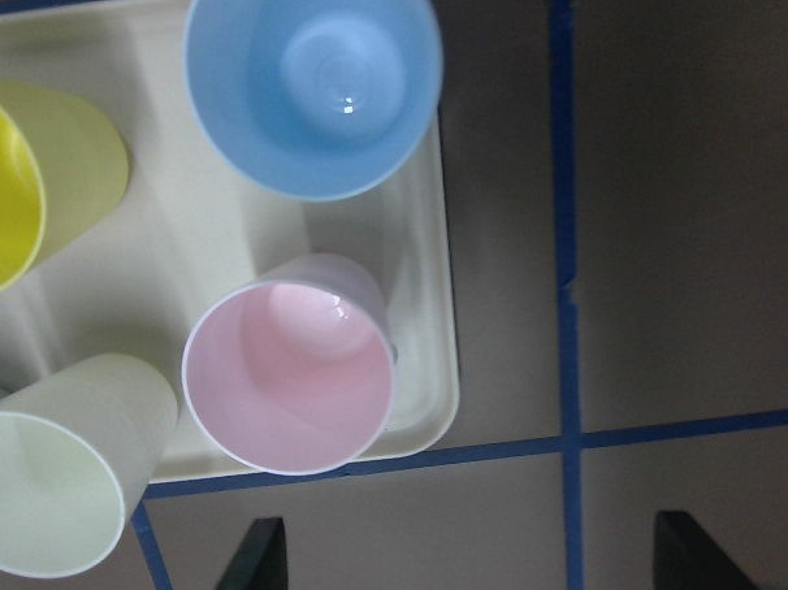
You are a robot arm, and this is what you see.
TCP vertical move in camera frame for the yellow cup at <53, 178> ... Up.
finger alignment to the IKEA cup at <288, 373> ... Left 7.5 centimeters / up 1.4 centimeters.
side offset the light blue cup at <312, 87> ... Left 5.7 centimeters.
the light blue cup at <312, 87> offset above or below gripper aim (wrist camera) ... Up 13.8 centimeters.
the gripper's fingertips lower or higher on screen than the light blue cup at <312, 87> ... Lower.
